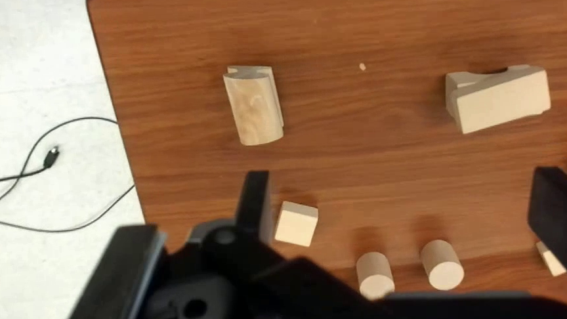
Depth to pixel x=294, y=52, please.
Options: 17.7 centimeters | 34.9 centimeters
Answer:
34.9 centimeters
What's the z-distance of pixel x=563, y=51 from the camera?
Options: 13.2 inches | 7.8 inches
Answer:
13.2 inches
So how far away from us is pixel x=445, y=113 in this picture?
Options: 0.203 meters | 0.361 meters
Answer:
0.361 meters
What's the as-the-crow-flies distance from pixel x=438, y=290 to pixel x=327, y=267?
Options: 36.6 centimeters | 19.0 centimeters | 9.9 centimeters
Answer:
9.9 centimeters
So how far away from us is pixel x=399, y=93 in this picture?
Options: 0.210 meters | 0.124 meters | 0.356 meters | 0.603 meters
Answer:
0.356 meters
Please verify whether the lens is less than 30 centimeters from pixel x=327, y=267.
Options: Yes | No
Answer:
No
